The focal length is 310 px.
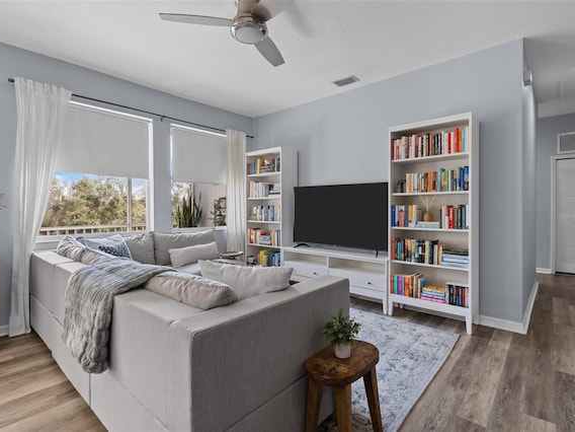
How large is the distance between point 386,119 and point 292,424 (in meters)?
3.38

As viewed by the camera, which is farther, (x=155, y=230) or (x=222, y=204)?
(x=222, y=204)

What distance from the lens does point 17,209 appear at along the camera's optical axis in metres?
2.91

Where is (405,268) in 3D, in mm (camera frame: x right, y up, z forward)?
(1344, -593, 3512)

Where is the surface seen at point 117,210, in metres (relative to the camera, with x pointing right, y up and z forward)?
(-2.10, 0.07, 3.86)

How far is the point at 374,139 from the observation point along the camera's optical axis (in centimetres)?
386

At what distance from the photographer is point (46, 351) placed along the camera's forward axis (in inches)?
100

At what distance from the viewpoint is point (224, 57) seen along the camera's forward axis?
3184 millimetres

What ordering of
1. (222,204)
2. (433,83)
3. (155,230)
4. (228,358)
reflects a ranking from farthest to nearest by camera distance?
(222,204), (155,230), (433,83), (228,358)

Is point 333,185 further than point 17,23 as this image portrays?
Yes

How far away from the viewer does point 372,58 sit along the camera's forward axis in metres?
3.20

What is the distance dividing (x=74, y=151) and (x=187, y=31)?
1816 mm

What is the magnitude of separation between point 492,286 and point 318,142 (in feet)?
9.01

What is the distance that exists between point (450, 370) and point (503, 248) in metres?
1.42

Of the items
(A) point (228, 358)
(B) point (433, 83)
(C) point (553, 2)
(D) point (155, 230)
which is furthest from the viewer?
(D) point (155, 230)

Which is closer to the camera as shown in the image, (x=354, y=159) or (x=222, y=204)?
(x=354, y=159)

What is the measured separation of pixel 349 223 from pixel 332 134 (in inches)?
51.3

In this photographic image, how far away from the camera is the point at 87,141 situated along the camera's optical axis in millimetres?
3457

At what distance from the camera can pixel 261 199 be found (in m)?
4.95

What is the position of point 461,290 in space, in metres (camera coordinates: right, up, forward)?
(1.63, -0.70, 2.88)

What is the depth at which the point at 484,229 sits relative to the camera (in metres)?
3.05

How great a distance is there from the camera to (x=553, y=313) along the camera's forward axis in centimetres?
328

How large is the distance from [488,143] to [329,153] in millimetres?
1907
